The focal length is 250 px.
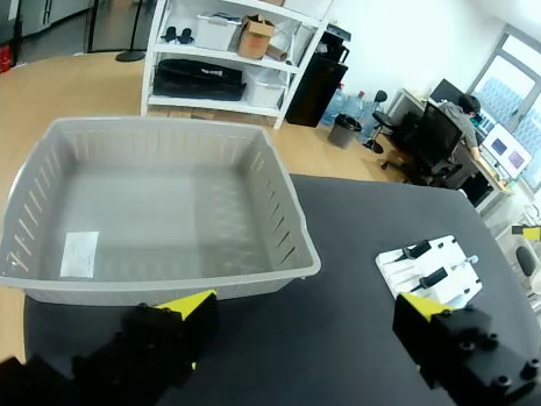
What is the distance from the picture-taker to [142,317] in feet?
0.232

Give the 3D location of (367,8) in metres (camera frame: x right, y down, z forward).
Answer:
(0.788, -1.770, 1.560)

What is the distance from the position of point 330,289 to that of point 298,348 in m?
0.094

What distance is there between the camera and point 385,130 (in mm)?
2693

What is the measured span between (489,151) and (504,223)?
0.811 m

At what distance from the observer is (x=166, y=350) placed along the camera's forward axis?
0.202 ft

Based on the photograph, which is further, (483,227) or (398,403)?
(483,227)

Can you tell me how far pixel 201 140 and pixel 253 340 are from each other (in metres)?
0.272

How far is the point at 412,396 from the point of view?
20.2cm

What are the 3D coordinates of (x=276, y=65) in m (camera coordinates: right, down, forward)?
(0.014, -1.004, 1.597)

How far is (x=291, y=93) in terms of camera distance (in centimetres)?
183.8

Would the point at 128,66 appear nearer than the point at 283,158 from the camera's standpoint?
No

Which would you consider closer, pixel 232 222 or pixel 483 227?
pixel 232 222

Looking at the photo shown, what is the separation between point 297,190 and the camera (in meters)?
0.410

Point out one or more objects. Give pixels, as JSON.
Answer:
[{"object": "white label", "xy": [80, 253]}]

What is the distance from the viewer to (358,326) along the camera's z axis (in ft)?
0.873

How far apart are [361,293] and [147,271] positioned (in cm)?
27.2

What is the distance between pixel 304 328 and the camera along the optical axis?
0.248 m
